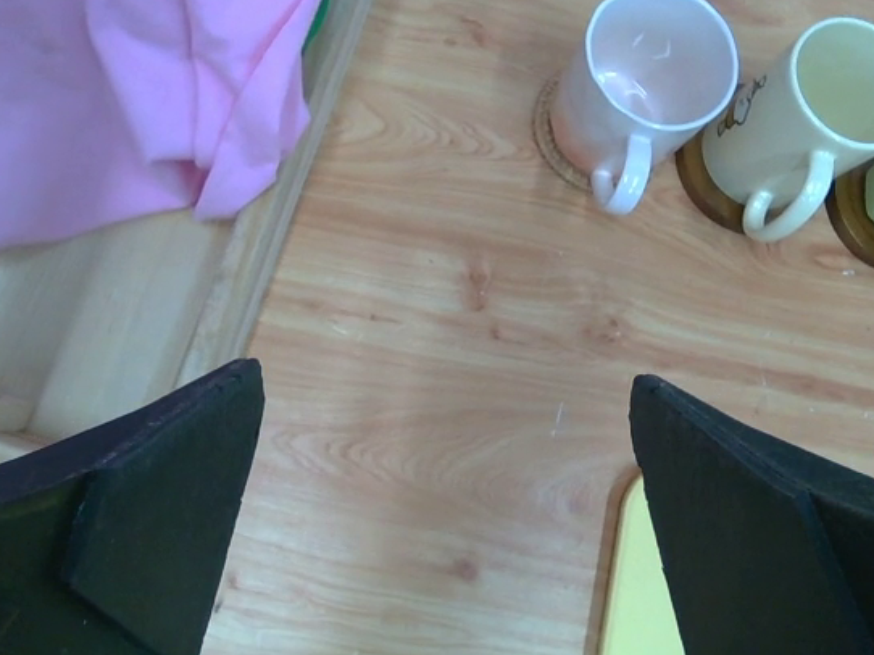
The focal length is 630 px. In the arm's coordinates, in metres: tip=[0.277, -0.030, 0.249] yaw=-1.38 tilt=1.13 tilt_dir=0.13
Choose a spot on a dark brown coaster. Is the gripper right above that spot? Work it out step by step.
Dark brown coaster: at (861, 234)
Where the gripper would land: (395, 434)
Gap right in the image ≈ 0.314 m
Gap up in the image ≈ 0.145 m
Image right, in the arm's axes = (cos(yaw), sin(yaw)) = (cos(-1.38), sin(-1.38)) = (0.190, -0.982)
Image up, in the arm's axes = (-sin(yaw), cos(yaw)) = (0.982, 0.190)
Move = gap right · image right + gap up · image up = 0.314 · (0.190, -0.982) + 0.145 · (0.982, 0.190) = (0.202, -0.281) m
Target = tip + move = (0.277, -0.030) + (0.202, -0.281) = (0.479, -0.311) m
Distance to move = √(0.202² + (-0.281)²) = 0.346 m
Lined up (within 0.02 m)? 0.346 ≥ 0.02, so no
